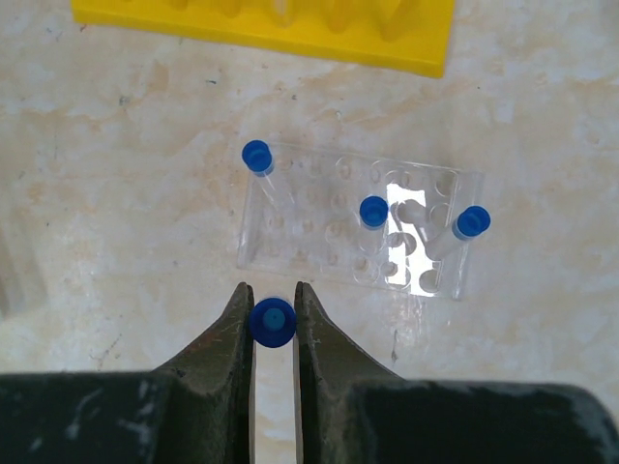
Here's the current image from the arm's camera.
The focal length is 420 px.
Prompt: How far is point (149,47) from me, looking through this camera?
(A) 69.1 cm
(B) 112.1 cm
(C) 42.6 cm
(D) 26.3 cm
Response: D

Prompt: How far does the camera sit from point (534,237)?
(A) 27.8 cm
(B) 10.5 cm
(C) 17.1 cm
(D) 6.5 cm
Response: A

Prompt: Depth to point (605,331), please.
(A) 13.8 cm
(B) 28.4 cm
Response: B

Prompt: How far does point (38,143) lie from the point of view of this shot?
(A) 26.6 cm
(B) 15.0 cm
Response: A

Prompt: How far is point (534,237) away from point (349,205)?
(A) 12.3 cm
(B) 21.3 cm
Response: A

